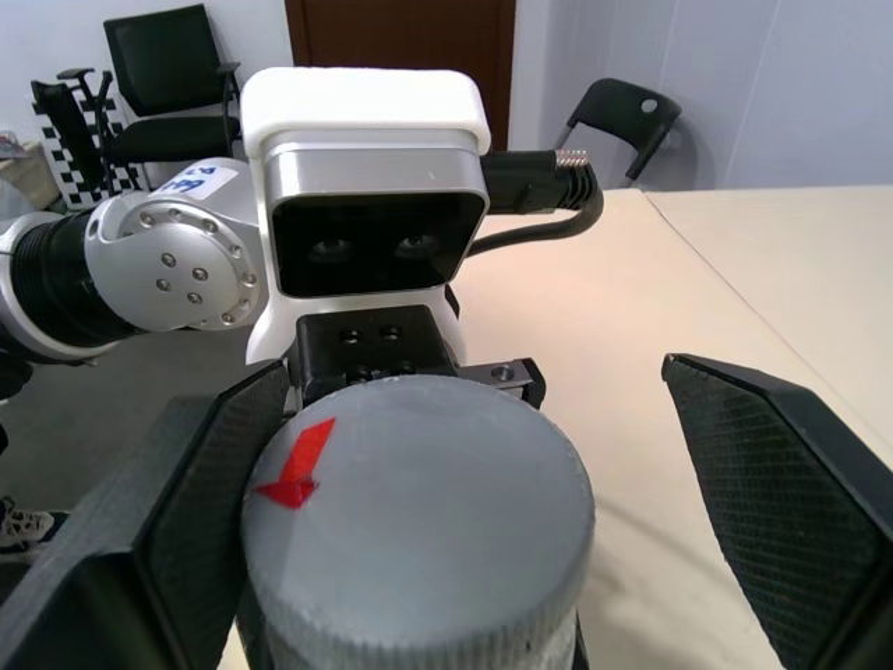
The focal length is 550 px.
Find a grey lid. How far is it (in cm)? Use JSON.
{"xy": [419, 518], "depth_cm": 6.8}
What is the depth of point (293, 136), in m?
0.098
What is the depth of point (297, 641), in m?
0.062
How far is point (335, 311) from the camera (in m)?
0.141
